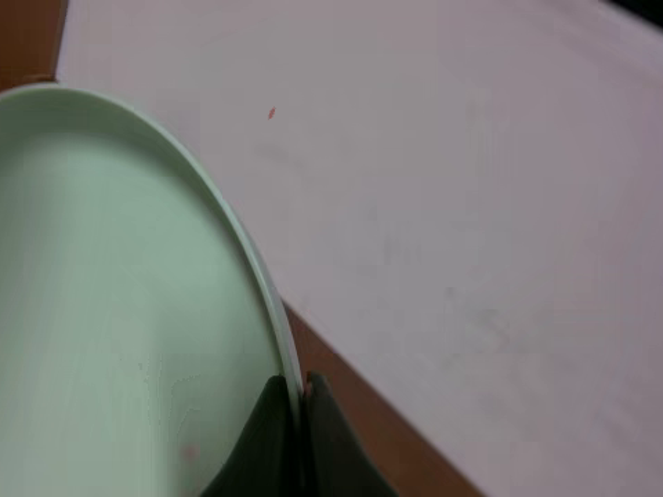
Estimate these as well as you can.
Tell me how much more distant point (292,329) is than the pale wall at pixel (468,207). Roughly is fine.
It's 103 mm deeper.
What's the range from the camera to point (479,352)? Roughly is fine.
Approximately 408 mm.
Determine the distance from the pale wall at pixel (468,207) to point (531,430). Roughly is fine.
Estimated: 202 mm.
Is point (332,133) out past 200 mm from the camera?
yep
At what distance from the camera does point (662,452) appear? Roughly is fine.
Maybe 363 mm.
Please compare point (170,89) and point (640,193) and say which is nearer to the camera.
Point (640,193) sits closer.
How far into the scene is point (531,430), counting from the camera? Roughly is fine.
Point (531,430) sits about 406 mm away.
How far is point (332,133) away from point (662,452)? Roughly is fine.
Estimated: 364 mm.
